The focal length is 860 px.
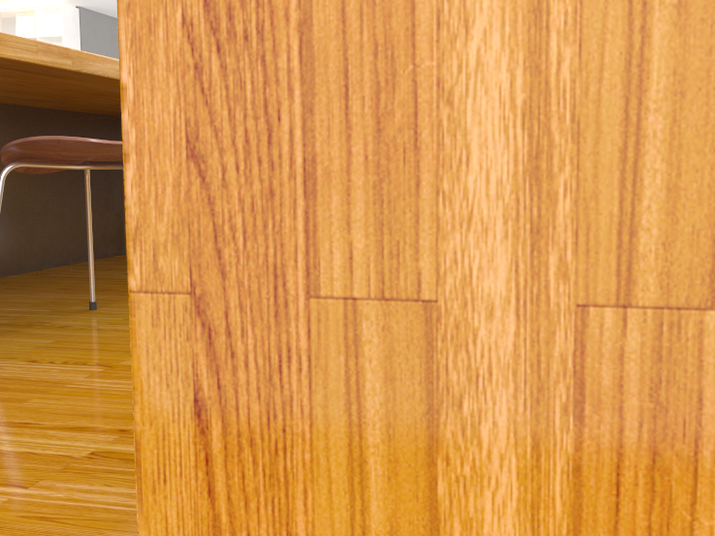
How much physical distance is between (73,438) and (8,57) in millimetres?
930

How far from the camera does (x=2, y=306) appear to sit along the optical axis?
2179 mm

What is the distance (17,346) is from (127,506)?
92 centimetres

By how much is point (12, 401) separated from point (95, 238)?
2.12 metres

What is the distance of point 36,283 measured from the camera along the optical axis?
2.63 metres

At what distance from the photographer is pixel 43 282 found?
2650mm

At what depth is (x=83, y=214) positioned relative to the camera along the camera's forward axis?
323 centimetres

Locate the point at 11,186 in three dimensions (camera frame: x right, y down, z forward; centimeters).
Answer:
(-113, -27, 283)

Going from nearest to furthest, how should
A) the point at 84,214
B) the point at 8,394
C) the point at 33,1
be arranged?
the point at 8,394
the point at 84,214
the point at 33,1

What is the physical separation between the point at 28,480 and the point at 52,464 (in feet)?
0.17

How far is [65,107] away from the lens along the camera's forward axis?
295 cm

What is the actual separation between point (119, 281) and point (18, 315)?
62 centimetres

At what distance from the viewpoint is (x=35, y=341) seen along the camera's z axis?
5.66ft

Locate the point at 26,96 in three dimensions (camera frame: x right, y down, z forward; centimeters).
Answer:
(-97, -50, 253)

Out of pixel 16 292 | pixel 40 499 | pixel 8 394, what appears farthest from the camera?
pixel 16 292

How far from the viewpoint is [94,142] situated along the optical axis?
1637 mm

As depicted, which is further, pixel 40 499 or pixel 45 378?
pixel 45 378

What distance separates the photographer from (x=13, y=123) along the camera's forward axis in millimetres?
2829

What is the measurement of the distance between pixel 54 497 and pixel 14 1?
10.5 metres

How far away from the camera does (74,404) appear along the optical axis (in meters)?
1.25

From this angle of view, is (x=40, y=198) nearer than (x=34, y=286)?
No

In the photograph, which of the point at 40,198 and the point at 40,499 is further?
the point at 40,198

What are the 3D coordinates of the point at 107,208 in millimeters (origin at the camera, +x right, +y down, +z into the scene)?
(-982, -232, 3382)
